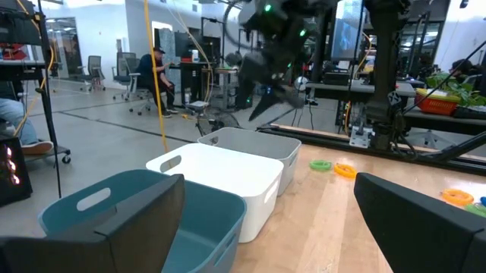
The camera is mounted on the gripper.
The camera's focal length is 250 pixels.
- fingertip-to-white bin at 241,174 lateral offset: left 1.7 cm
- fingertip approach offset of the teal bin at 205,245: 16.4 cm
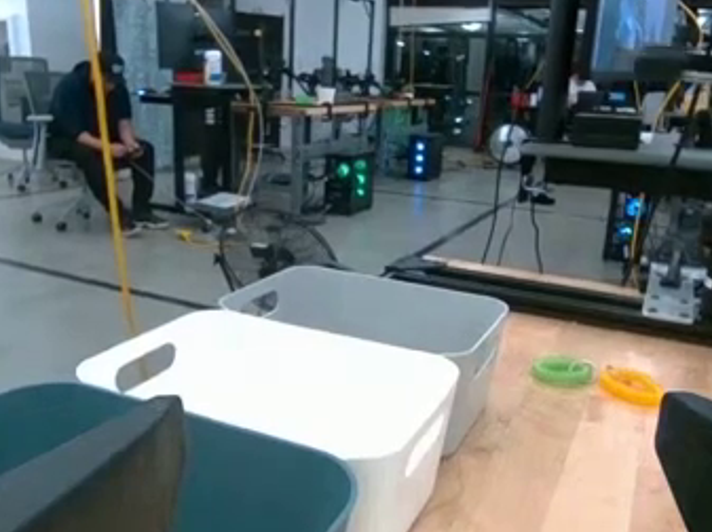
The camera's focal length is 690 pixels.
- fingertip-to-white bin at 349,395 lateral offset: left 1.3 cm
- fingertip approach offset of the white bin at 349,395: 30.5 cm
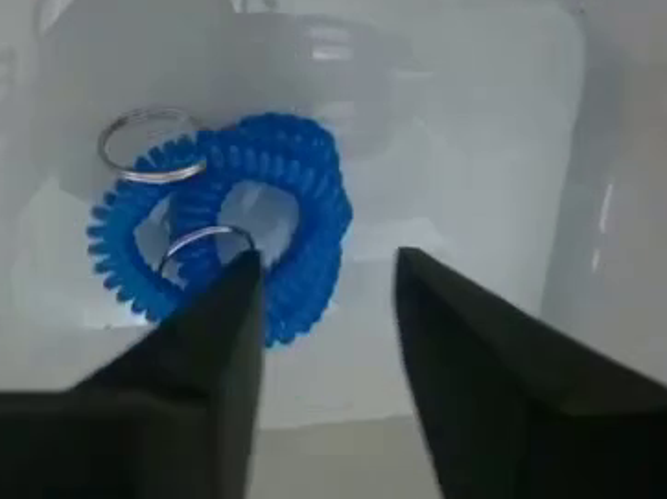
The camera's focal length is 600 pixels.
- fingertip-to-blue spring keychain at 271,150 lateral offset: left 1.0 cm
- fingertip approach offset of the blue spring keychain at 271,150: 2.6 cm
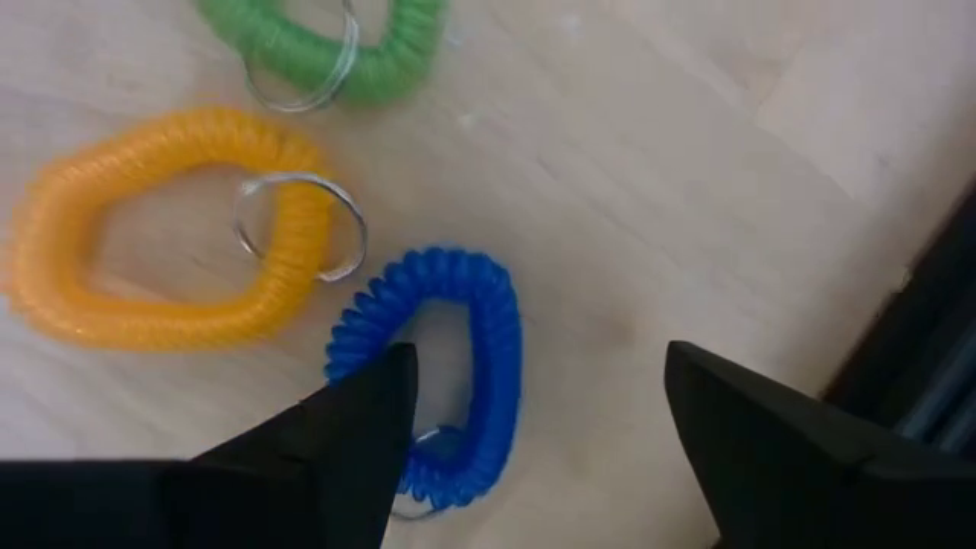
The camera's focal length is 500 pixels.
- fingertip-to-orange spring keychain at 208,136 lateral offset: left 6.2 cm
